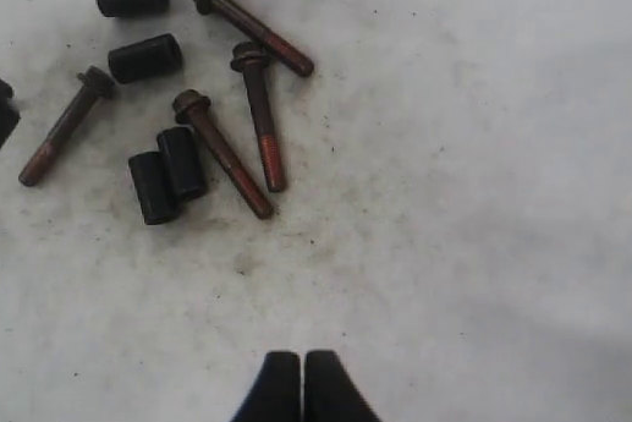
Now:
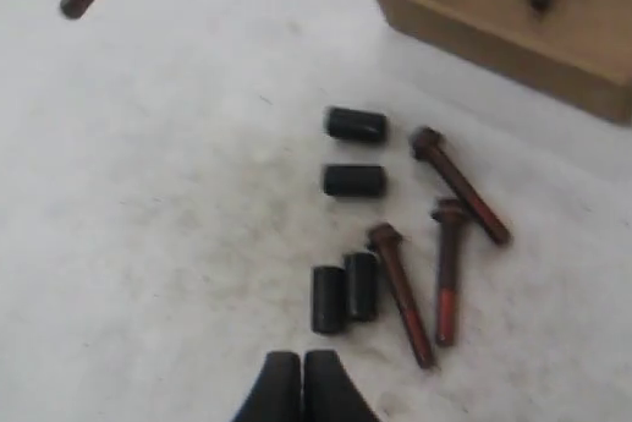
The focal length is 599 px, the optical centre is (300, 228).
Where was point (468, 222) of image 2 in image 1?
[270, 63]
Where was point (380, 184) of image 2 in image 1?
[173, 52]
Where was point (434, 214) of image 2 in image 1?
[234, 65]
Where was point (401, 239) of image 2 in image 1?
[210, 102]
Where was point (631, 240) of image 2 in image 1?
[420, 29]
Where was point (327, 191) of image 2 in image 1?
[121, 78]
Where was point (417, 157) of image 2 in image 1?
[204, 11]
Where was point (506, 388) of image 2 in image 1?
[345, 210]
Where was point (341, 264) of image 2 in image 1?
[156, 147]
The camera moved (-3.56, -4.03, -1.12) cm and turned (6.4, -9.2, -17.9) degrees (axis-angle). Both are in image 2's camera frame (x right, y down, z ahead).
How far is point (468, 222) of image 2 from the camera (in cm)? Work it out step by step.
Same point in image 1: (270, 63)
Lens distortion: small
With the camera's turn undone = (270, 63) rotated by (-6.4, 9.2, 17.9) degrees = (406, 144)
Disparity in y = 144 - 222 = -78 px
Pixels from centre = 144 - 228 = -84 px
Depth = (focal length * move down - pixels from centre * move ahead) / disparity = (599 * (-4.03) - (-84) * (-1.12)) / (-78) = (-2413.97 - 94.08) / (-78) = -2508.05 / (-78) = 32.2 cm
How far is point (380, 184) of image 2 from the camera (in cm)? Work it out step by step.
Same point in image 1: (173, 52)
Lens distortion: small
With the camera's turn undone = (173, 52) rotated by (-6.4, 9.2, 17.9) degrees = (319, 109)
Disparity in y = 109 - 184 = -75 px
Pixels from centre = 109 - 228 = -119 px
Depth = (focal length * move down - pixels from centre * move ahead) / disparity = (599 * (-4.03) - (-119) * (-1.12)) / (-75) = (-2413.97 - 133.28) / (-75) = -2547.25 / (-75) = 34.0 cm
